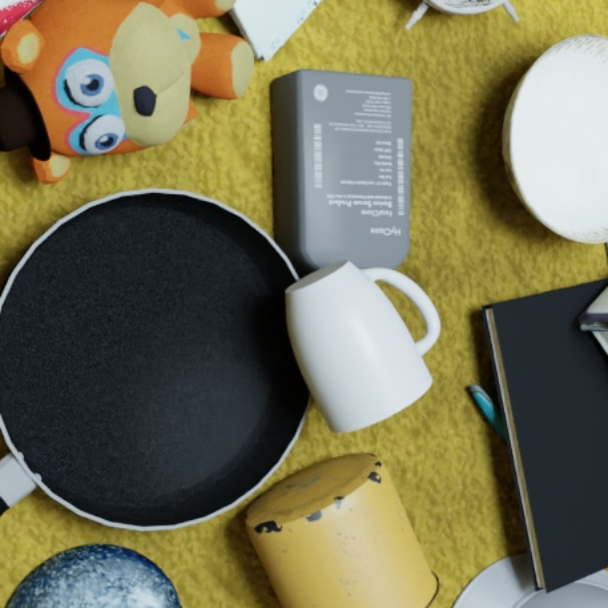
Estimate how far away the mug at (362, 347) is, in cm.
75.8
